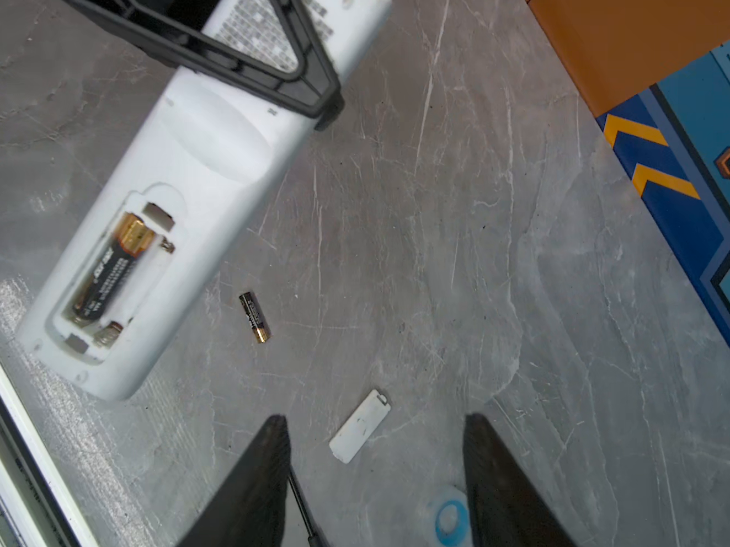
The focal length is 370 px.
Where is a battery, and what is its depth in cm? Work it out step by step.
Location: (132, 237)
Edges: (81, 325), (142, 220)
Size in the image = sqrt((142 - 81)^2 + (325 - 220)^2) = 121 px
True size: about 4.6 cm
Distance from the camera = focal length * true size / size in the image = 370 * 4.6 / 121 = 14.1 cm
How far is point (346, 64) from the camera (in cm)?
13.3
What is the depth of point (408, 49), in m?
0.466
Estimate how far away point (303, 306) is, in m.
0.351
